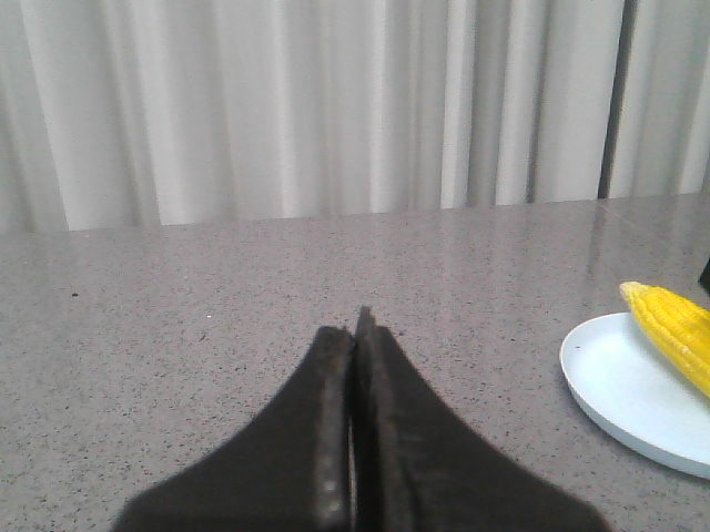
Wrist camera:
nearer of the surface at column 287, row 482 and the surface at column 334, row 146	The surface at column 287, row 482.
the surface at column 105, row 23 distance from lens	696 mm.
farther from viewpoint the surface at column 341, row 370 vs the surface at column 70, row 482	The surface at column 70, row 482.
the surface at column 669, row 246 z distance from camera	660 mm.
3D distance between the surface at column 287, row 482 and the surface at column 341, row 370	35 mm.
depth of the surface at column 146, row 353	479 mm.
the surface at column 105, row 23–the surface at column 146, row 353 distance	453 mm.
